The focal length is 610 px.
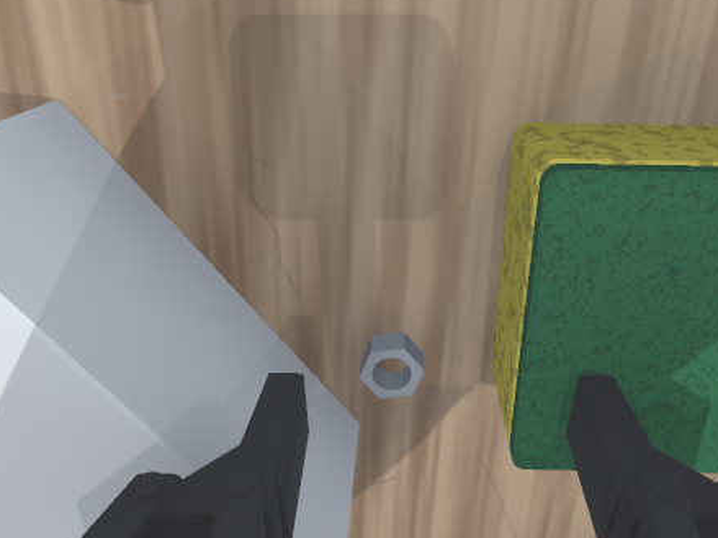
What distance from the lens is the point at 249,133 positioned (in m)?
0.15

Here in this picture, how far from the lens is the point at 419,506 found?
0.20 meters

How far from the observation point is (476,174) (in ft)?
0.50

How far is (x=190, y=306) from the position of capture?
150 millimetres

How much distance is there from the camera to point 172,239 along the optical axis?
15.9cm

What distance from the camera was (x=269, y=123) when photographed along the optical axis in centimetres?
15.0

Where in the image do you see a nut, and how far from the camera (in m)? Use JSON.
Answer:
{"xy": [391, 378], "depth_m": 0.178}

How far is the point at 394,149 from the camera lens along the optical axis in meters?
0.15

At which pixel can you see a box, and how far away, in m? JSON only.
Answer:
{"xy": [8, 368], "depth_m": 0.114}

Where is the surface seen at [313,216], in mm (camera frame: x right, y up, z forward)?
(-12, 14, 160)

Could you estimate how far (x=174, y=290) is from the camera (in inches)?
5.84
